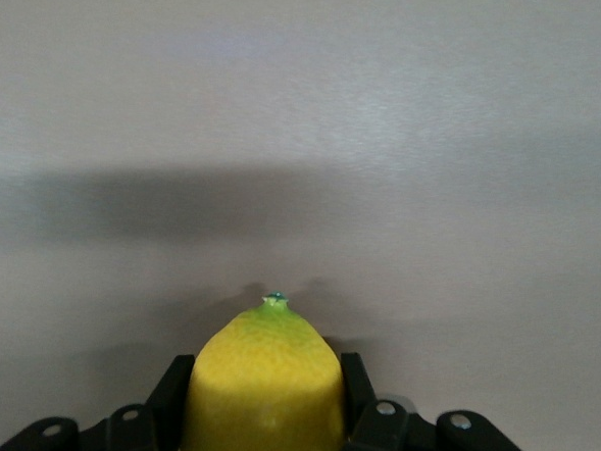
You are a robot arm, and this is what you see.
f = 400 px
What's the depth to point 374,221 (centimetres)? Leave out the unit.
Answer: 16.2
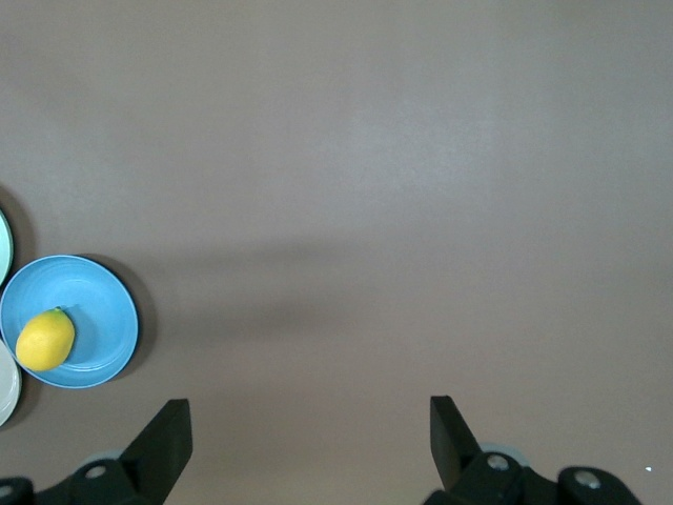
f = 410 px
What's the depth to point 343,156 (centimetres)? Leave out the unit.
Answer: 56.5
